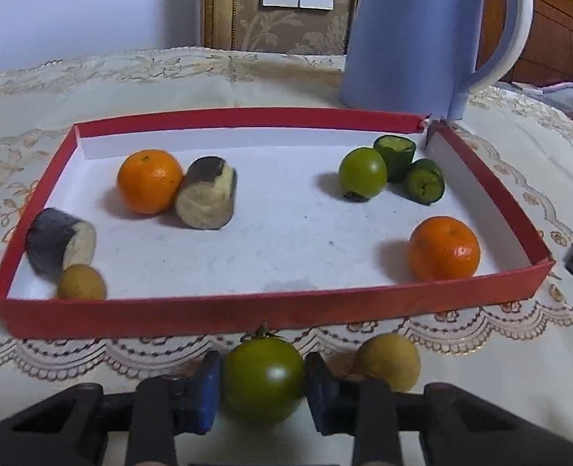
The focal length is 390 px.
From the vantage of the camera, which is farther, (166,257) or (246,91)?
(246,91)

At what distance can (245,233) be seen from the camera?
9.39 inches

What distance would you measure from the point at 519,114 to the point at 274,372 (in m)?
0.621

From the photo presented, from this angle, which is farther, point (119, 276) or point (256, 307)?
point (119, 276)

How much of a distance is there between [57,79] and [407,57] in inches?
18.54

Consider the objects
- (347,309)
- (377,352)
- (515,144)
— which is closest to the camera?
(377,352)

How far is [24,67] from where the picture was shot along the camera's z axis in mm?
727

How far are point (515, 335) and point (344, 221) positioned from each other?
134 mm

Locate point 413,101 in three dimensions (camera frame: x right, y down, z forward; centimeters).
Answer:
(13.4, -14.0, 37.8)

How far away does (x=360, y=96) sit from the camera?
409 mm

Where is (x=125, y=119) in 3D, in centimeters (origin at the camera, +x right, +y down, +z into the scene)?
(-12.8, -9.4, 28.6)

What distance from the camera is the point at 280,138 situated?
32.0cm

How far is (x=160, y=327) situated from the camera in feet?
0.551

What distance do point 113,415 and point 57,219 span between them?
136 millimetres

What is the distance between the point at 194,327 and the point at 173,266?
0.168ft

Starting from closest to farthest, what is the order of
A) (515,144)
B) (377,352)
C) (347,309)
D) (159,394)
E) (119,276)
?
1. (159,394)
2. (377,352)
3. (347,309)
4. (119,276)
5. (515,144)

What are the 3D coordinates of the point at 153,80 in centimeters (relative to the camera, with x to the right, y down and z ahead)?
(-16.7, -19.8, 45.1)

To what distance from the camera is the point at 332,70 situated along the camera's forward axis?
0.545 meters

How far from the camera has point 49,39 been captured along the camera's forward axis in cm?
71.6

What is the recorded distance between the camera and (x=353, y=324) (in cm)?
19.6

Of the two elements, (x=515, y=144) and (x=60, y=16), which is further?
(x=60, y=16)

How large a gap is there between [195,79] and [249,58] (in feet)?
0.450

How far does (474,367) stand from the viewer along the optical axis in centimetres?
17.9
